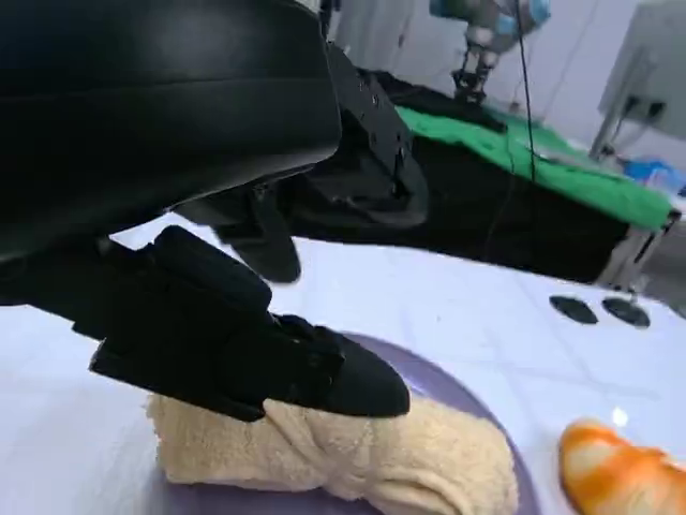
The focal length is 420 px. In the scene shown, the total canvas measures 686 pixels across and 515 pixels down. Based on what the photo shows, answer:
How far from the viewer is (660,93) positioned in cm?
113.0

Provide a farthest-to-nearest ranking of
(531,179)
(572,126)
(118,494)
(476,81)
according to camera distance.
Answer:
(572,126)
(476,81)
(531,179)
(118,494)

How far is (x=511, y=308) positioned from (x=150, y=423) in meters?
0.369

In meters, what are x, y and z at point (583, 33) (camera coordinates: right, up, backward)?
(0.927, 0.893, -1.646)

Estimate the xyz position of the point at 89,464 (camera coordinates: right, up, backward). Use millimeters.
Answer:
(-130, -103, -209)

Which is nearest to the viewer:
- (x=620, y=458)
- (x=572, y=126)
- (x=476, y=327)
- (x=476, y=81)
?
(x=620, y=458)

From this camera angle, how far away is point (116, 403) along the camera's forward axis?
24.4cm

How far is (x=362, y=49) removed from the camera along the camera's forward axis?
1.769 m

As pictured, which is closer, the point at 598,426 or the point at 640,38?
the point at 598,426

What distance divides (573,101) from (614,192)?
1178mm

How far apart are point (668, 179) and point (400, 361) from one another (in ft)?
3.600

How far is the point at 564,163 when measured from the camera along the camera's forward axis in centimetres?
83.9

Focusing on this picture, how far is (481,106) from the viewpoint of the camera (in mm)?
1279

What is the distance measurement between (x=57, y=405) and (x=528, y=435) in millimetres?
301

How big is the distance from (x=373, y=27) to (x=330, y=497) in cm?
186.1

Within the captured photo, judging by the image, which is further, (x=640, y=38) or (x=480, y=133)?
(x=640, y=38)

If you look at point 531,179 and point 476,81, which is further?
point 476,81

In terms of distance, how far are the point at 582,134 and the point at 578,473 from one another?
6.145 feet

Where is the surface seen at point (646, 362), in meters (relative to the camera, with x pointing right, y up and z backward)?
(0.303, -0.105, -0.423)

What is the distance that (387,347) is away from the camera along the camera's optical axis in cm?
30.1

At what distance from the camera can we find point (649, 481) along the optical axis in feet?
0.767

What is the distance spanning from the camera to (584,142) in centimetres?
179.4

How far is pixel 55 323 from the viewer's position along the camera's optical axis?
0.290 m
